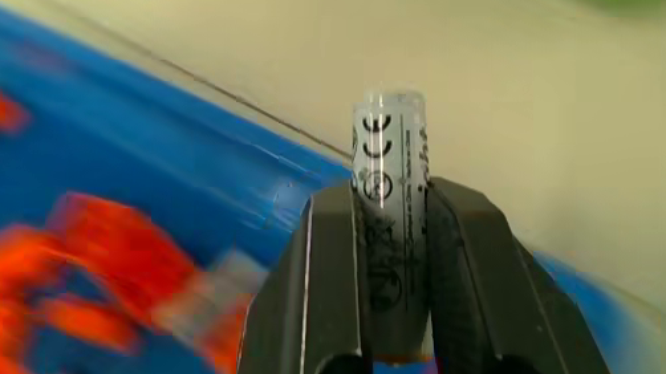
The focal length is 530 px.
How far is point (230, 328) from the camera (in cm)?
19.4
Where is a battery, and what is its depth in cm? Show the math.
Position in the image: (390, 179)
Endpoints: (390, 92), (390, 361)
Size in the image = 361 − 92 = 269 px
Actual size ≈ 4.5 cm
Depth = focal length × actual size ÷ size in the image = 530 × 4.5 ÷ 269 = 8.9 cm
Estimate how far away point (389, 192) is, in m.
0.09
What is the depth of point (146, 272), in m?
0.20
